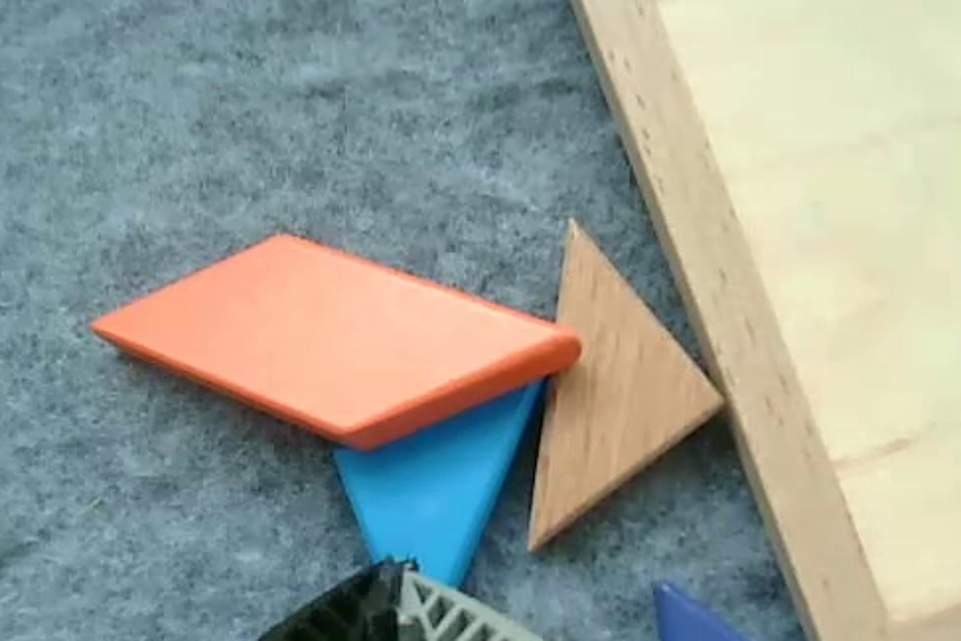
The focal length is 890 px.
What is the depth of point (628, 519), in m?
0.129
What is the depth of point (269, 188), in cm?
14.0
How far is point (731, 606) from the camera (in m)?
0.125
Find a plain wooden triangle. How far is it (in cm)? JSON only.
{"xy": [634, 393], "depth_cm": 12.0}
